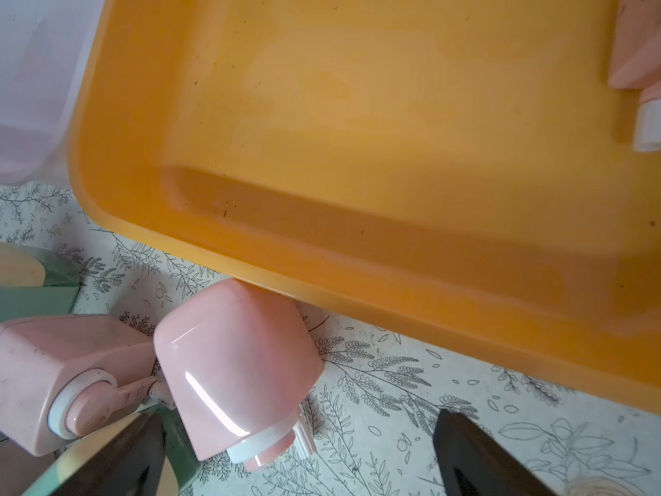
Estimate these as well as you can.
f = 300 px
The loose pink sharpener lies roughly 4.7 cm from the fingertips.
